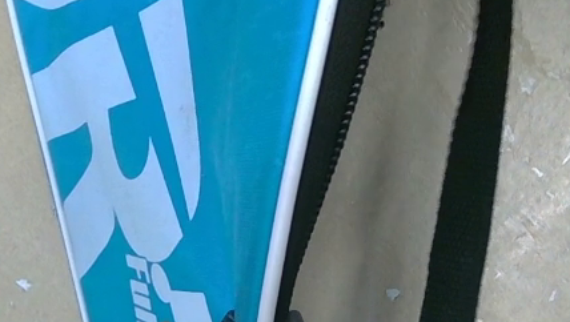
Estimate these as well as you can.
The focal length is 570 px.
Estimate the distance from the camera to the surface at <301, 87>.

Around 11.2 centimeters.

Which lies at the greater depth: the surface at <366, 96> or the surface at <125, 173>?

The surface at <366, 96> is the more distant one.

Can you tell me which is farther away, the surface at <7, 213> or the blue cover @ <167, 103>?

The surface at <7, 213> is more distant.

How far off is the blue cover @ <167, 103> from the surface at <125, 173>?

About 3.7 centimeters apart.

